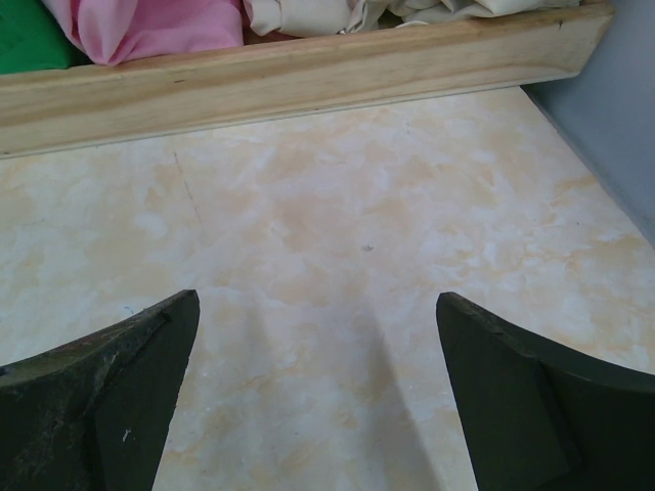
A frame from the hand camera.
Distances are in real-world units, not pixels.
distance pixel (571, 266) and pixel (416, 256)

3.6 in

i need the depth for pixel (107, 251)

9.3 in

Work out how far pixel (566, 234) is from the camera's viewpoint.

9.7 in

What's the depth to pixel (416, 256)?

9.3 in

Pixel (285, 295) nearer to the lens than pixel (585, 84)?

Yep

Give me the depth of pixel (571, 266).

9.2 in

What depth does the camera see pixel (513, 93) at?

12.5 in

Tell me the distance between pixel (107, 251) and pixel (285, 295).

4.3 in

